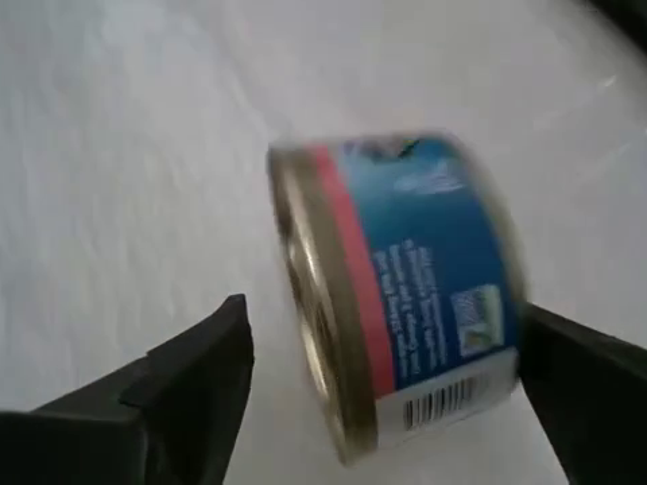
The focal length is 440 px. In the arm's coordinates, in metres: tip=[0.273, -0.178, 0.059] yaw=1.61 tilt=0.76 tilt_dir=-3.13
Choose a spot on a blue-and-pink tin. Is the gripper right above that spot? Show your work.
Blue-and-pink tin: pixel (394, 291)
Going straight down, the gripper lands at: (385, 319)
Error right in the picture ~ -0.001 m
Error up in the picture ~ -0.001 m
Picture right, in the arm's axes = (cos(yaw), sin(yaw)) = (cos(1.61), sin(1.61)) = (-0.039, 0.999)
Picture up, in the arm's axes = (-sin(yaw), cos(yaw)) = (-0.999, -0.039)
Move = error right * picture right + error up * picture up = -0.001 * (-0.039, 0.999) + (-0.001) * (-0.999, -0.039) = (0.001, -0.001) m
Goal = tip + move = (0.273, -0.178) + (0.001, -0.001) = (0.274, -0.179) m
Distance to move = sqrt(0.001**2 + (-0.001)**2) = 0.001 m
Lined up (within 0.02 m)? 0.001 < 0.02, so yes
